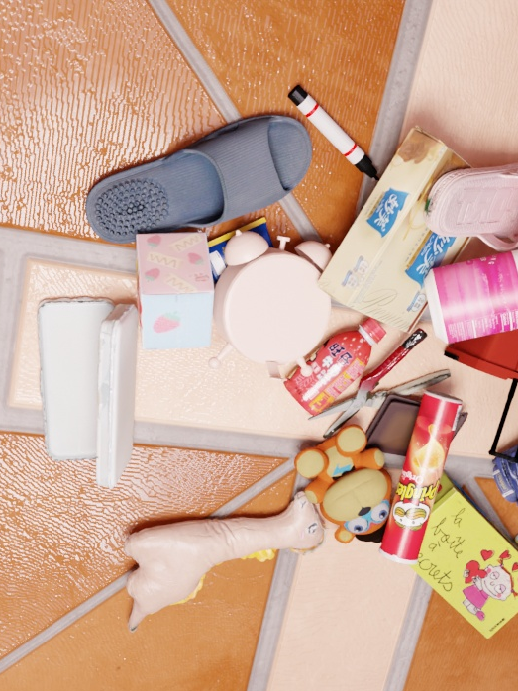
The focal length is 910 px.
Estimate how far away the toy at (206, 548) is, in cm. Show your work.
Edge pixels: (126, 590), (314, 505)
Physical size across the view ≈ 26.9 cm
Size in the image = sqrt((314 - 126)^2 + (590 - 505)^2) = 206 px
Distance = focal length * physical size / size in the image = 910 * 26.9 / 206 = 118.8 cm
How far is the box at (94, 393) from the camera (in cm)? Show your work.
Edge pixels: (104, 299), (104, 487)
Physical size across the view ≈ 21.5 cm
Size in the image = 487 - 299 = 188 px
Distance = focal length * physical size / size in the image = 910 * 21.5 / 188 = 104.1 cm
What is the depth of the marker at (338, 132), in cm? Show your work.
Edge pixels: (292, 89), (377, 179)
Physical size across the view ≈ 14.2 cm
Size in the image = sqrt((377 - 292)^2 + (179 - 89)^2) = 124 px
Distance = focal length * physical size / size in the image = 910 * 14.2 / 124 = 104.2 cm
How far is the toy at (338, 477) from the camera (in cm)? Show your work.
Edge pixels: (325, 439), (379, 532)
Physical size across the view ≈ 14.0 cm
Size in the image = sqrt((379 - 325)^2 + (532 - 439)^2) = 108 px
Distance = focal length * physical size / size in the image = 910 * 14.0 / 108 = 118.0 cm
